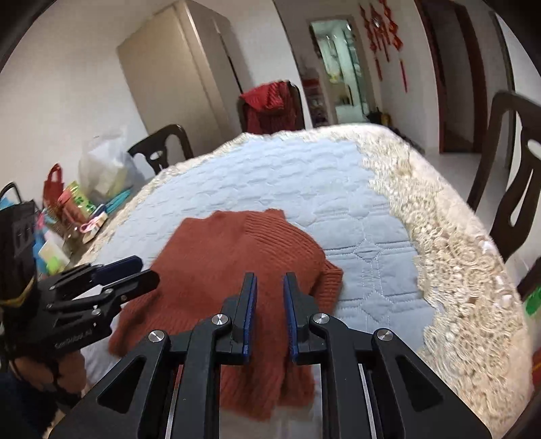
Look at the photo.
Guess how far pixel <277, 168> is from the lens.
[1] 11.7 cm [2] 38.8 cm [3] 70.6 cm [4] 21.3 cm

[2]

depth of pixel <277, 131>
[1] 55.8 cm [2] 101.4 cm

[2]

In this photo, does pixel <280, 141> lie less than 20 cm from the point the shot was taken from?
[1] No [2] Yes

[1]

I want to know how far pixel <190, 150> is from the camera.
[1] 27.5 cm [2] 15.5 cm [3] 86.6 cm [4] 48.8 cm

[3]

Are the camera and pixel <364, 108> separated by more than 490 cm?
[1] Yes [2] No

[2]

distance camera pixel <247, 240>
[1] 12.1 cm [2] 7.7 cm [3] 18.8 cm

[3]

